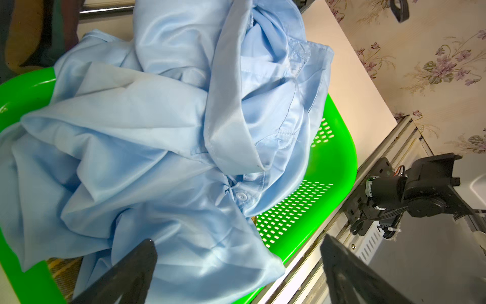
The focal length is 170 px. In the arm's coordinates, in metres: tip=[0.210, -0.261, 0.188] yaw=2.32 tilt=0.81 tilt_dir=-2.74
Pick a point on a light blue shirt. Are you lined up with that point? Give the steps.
Light blue shirt: pixel (147, 126)
Where the gripper would land if it went straight down: (219, 231)
Error right in the image ≈ -0.063 m
Error up in the image ≈ 0.075 m
Image right, in the arm's axes = (cos(yaw), sin(yaw)) = (cos(2.32), sin(2.32)) = (-0.681, 0.732)
Image up, in the arm's axes = (-sin(yaw), cos(yaw)) = (-0.732, -0.681)
Move = error right × image right + error up × image up = -0.063 × (-0.681, 0.732) + 0.075 × (-0.732, -0.681) = (-0.012, -0.097) m
New position = tip + move = (0.210, -0.261) + (-0.012, -0.097) = (0.198, -0.358) m
Distance to move = √((-0.012)² + (-0.097)²) = 0.098 m
Lined up (within 0.02 m)? 0.098 ≥ 0.02, so no
